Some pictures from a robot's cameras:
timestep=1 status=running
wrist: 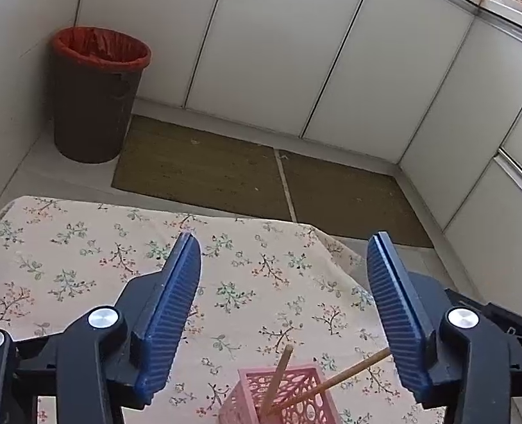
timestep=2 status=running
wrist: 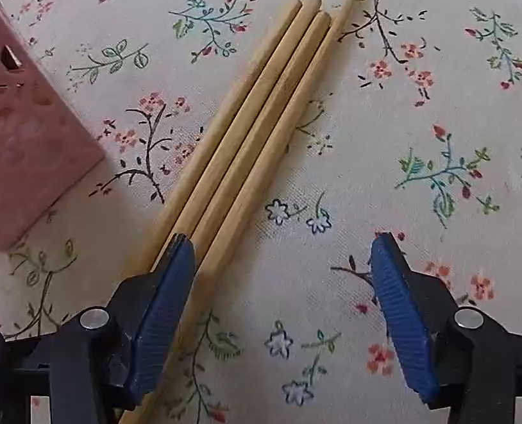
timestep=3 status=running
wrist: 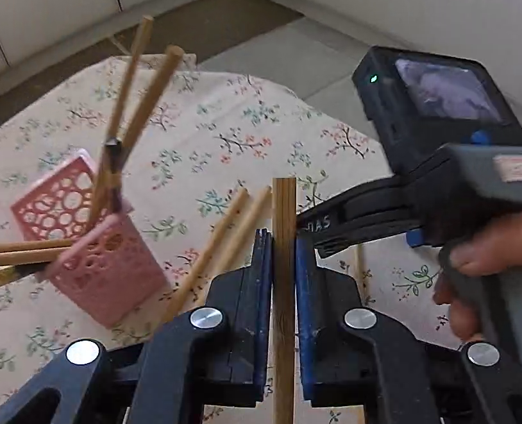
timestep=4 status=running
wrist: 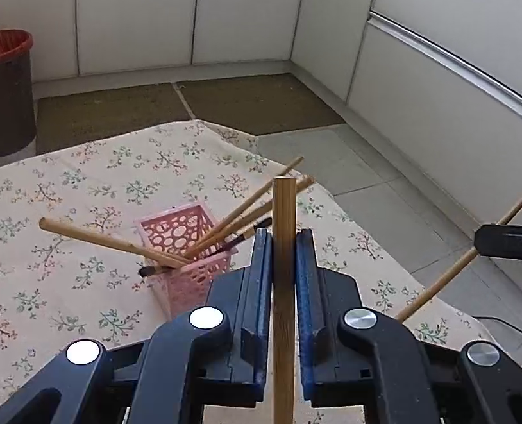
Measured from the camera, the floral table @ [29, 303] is 395 millimetres away.
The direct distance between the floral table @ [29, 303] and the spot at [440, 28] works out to 988 millimetres.
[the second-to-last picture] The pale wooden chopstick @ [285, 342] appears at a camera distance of 125 millimetres.
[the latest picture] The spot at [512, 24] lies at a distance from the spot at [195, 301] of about 793 millimetres.
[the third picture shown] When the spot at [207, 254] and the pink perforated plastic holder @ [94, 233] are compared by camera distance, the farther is the spot at [207, 254].
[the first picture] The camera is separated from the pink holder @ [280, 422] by 377 millimetres.
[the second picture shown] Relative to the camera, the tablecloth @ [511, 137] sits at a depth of 148 millimetres.
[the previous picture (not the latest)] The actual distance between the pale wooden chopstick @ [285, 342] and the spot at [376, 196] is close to 77 millimetres.
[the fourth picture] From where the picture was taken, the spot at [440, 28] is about 814 millimetres away.
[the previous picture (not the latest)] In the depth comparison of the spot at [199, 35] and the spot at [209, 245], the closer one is the spot at [209, 245].
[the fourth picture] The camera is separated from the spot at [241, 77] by 1466 millimetres.
